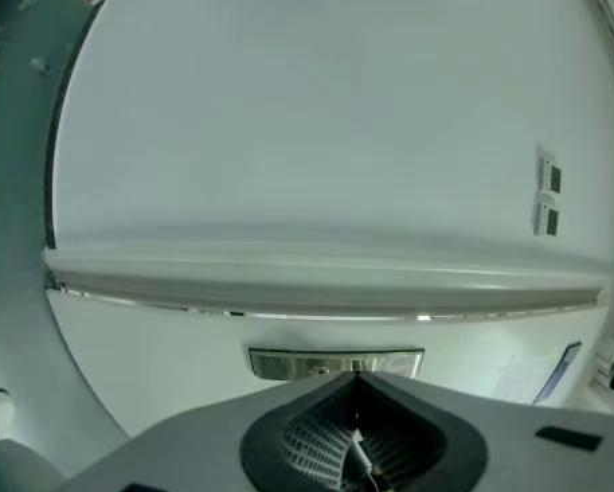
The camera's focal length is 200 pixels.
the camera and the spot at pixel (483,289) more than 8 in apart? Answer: Yes
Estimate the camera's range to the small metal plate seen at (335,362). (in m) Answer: 0.343 m
